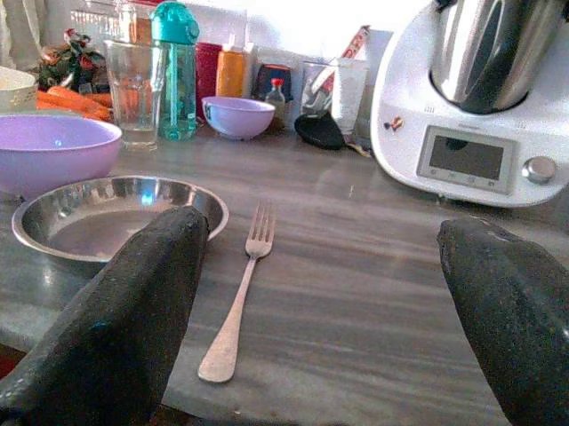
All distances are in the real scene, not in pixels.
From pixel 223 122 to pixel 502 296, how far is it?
0.619 metres

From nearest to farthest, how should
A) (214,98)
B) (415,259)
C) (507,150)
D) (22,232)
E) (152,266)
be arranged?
(152,266), (22,232), (415,259), (507,150), (214,98)

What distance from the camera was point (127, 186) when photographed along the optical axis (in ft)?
1.133

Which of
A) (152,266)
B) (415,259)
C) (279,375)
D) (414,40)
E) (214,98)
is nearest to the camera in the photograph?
(152,266)

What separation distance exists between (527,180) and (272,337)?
0.430 m

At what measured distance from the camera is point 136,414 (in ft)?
0.215

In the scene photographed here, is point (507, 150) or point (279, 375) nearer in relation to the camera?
point (279, 375)

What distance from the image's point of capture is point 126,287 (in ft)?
0.204

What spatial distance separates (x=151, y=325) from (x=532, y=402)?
2.82 inches

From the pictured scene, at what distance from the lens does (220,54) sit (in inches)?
28.57

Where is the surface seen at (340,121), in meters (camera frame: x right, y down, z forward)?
(0.115, -0.175, 0.722)

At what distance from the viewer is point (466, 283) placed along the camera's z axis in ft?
0.286

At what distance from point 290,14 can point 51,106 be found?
50.6cm

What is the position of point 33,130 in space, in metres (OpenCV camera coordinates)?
(-0.272, -0.084, 0.390)

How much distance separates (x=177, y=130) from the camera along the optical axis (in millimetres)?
608

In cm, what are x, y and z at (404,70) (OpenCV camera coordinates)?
(19.1, -21.7, 56.6)

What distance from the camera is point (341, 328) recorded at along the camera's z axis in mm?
242

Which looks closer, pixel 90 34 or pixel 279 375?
pixel 279 375

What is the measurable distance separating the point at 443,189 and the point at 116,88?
1.563ft

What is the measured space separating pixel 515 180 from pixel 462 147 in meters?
0.080

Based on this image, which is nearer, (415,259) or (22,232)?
(22,232)

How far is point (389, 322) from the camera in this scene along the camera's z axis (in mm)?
254

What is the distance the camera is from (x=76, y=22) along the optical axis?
0.829m
